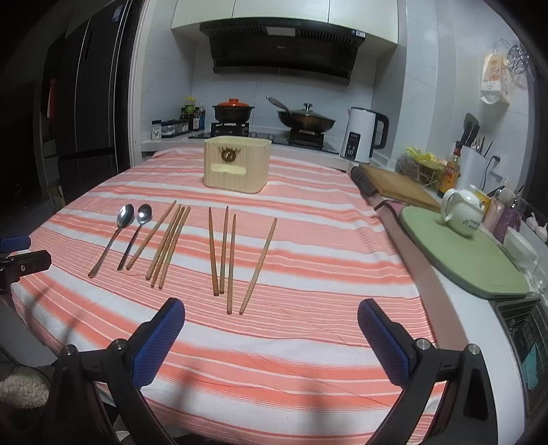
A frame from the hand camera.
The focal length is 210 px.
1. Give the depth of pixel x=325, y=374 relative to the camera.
17.1 cm.
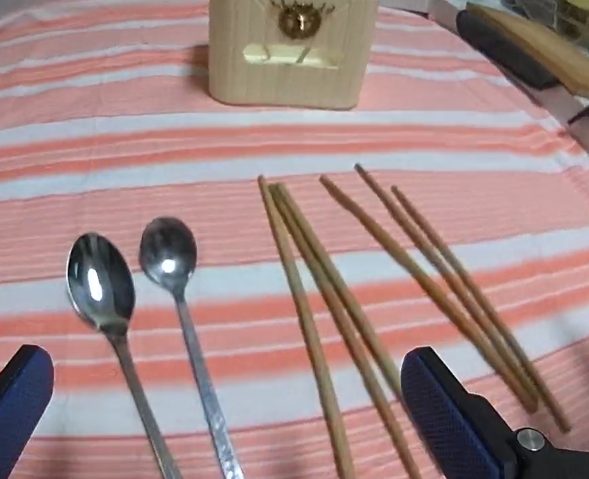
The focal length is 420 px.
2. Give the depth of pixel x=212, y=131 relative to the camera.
36.2 cm.
